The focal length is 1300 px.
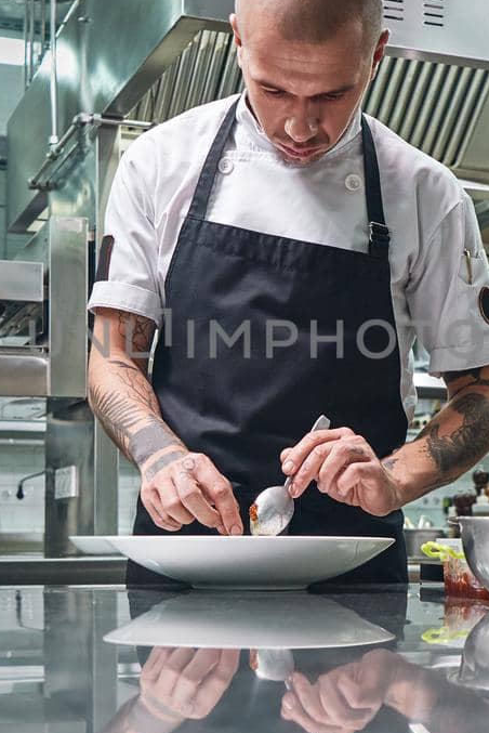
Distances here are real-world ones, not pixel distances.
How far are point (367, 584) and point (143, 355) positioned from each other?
490 mm

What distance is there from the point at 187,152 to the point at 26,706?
1.45 meters

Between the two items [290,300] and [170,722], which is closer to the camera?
[170,722]

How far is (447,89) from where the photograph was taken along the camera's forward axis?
11.9ft

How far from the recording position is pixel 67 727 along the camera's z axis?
51 cm

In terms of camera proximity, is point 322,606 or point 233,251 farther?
point 233,251

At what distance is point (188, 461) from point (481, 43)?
1.99 meters

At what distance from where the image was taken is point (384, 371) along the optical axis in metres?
1.79

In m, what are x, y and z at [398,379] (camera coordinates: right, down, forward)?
(0.22, 0.02, 1.81)

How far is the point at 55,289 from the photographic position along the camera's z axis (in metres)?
3.38

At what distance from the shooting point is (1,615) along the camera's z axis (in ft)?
3.79

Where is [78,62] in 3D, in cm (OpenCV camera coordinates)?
(-46, -85, 362)

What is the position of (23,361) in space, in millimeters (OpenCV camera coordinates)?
(-629, -16, 3707)

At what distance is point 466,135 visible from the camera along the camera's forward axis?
3779 mm

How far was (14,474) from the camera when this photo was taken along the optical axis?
6.24 m

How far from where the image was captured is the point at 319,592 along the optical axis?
1.47 meters

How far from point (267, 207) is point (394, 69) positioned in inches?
65.3

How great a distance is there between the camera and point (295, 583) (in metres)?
1.34

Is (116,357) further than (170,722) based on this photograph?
Yes

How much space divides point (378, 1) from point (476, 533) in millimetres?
919

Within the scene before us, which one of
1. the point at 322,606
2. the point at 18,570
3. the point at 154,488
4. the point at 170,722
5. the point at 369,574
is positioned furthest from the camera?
the point at 18,570

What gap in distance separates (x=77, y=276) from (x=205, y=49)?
2.20 feet

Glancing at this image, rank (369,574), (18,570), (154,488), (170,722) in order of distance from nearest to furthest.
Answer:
(170,722) → (154,488) → (369,574) → (18,570)
